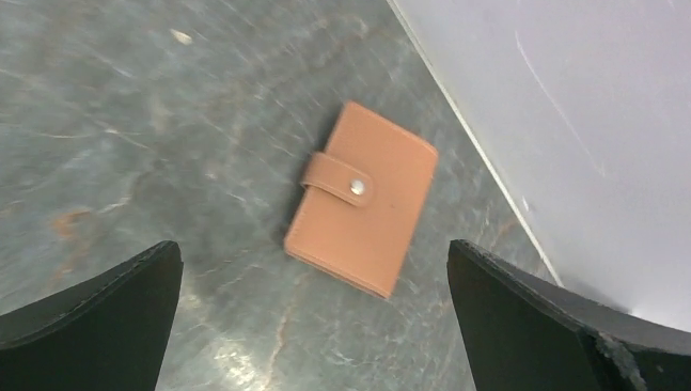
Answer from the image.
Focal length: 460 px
What margin of depth does pixel (325, 14) have over pixel (27, 302) (cm)? -> ~9.9 cm
How much is the distance from pixel (24, 254) to pixel (609, 143) (cm)? -> ~35.4 cm
Which one is deeper in the image, pixel (609, 143) or pixel (160, 160)? -> pixel (609, 143)
Tell me the distance from the camera to pixel (24, 254). (in cm) -> ~21.9 cm
Guess how far pixel (315, 285) is from the lens. (in cm) -> ~28.4 cm
Find out if pixel (163, 62) is farther than 19 cm from the camera -> yes
Based on this photo, what's the distance between pixel (27, 302) and pixel (315, 285) (cm)? -> ~15.4 cm
